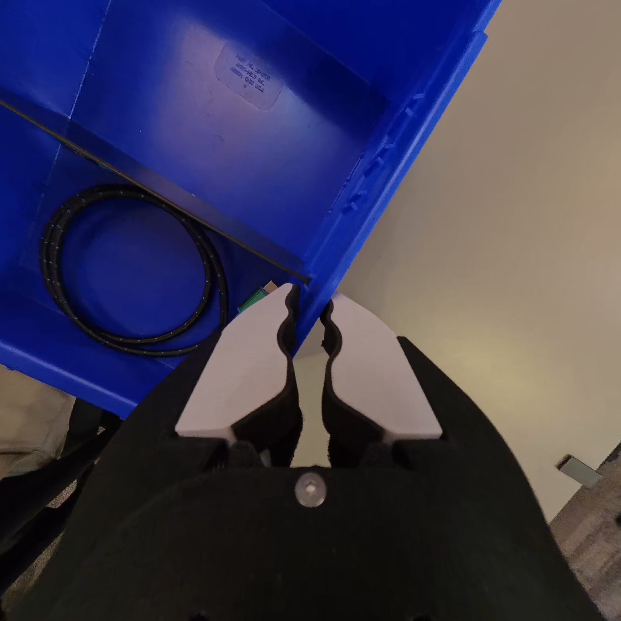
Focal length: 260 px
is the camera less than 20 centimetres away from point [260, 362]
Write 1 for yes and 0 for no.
1
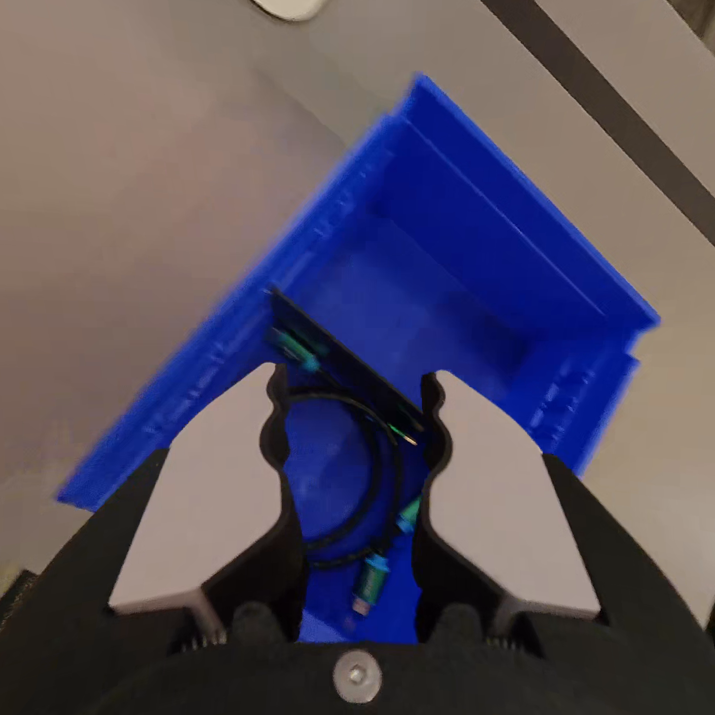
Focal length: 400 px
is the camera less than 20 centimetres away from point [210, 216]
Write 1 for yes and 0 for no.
0
